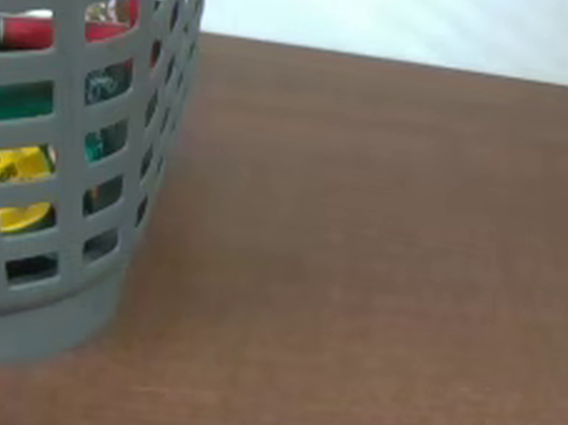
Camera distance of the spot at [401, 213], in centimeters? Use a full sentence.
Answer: The spot at [401, 213] sits 44.2 cm from the camera.
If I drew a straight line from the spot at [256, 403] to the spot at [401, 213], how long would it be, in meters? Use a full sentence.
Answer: The vector from the spot at [256, 403] to the spot at [401, 213] has a length of 0.156 m.
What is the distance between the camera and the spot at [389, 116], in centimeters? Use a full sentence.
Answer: The spot at [389, 116] appears at a camera distance of 53.6 cm.
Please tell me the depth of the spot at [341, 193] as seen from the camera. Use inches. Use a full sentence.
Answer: From the viewpoint of this photo, the spot at [341, 193] is 17.9 in away.
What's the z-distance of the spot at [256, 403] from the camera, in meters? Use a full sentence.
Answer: The estimated depth of the spot at [256, 403] from the camera is 0.326 m.
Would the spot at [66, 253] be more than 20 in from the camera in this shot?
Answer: no
